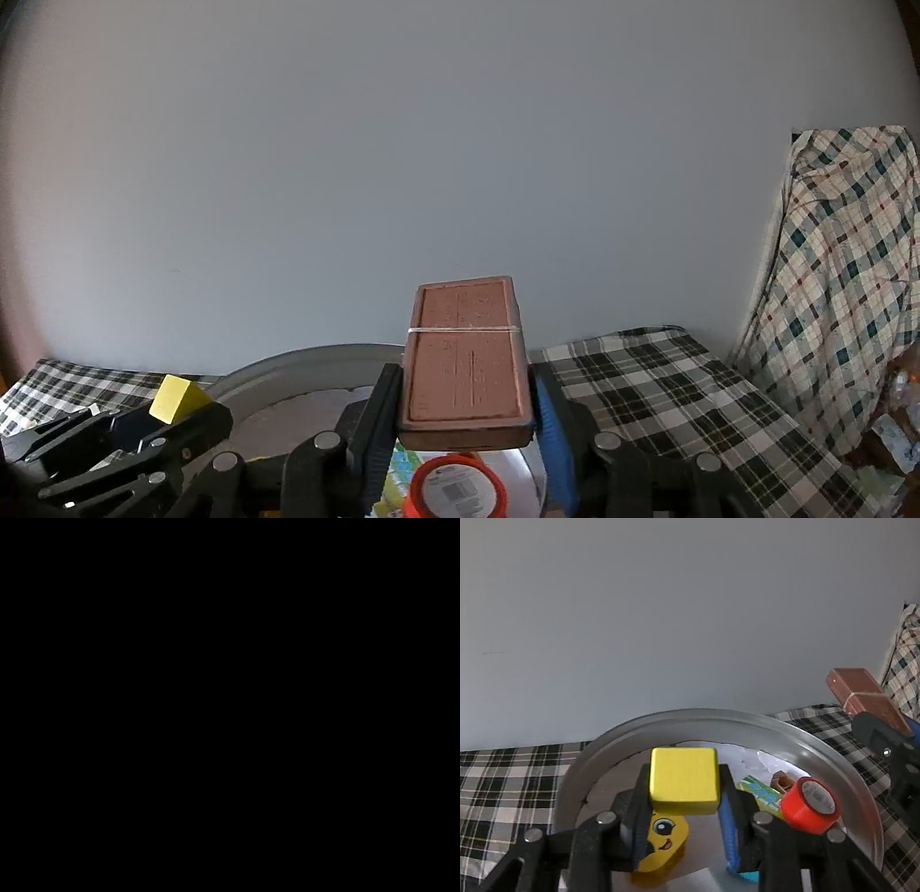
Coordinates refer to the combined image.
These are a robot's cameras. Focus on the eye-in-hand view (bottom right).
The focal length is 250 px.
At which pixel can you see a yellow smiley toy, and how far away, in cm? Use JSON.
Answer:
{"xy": [664, 841], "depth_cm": 15.7}

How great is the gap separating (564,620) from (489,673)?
0.411ft

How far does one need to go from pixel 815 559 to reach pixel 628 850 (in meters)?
0.43

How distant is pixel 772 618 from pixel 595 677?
0.865 feet

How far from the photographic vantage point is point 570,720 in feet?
0.98

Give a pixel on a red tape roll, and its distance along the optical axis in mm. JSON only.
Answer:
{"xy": [810, 805], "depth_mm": 171}

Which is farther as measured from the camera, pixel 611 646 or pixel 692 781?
pixel 611 646

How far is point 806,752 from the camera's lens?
0.835 feet

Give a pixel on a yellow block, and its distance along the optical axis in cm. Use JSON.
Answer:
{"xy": [683, 781], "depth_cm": 9.6}

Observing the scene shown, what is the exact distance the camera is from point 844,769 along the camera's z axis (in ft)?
0.67

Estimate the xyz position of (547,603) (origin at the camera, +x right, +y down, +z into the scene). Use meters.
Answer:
(-0.163, -0.118, 0.231)

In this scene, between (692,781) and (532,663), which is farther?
(532,663)

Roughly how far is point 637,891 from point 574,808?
0.09 meters

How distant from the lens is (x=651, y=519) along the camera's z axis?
223 millimetres

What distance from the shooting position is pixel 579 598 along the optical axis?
0.795 ft

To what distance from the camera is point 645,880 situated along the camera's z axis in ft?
0.47

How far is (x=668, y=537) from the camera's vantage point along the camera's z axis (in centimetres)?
24.0

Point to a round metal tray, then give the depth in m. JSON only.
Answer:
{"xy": [832, 752], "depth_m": 0.221}

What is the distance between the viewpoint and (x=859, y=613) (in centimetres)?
39.3

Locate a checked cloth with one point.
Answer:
[471,781]

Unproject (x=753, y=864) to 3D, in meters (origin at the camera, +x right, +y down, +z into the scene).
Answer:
(0.021, 0.051, 0.065)

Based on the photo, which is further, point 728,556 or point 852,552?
point 852,552
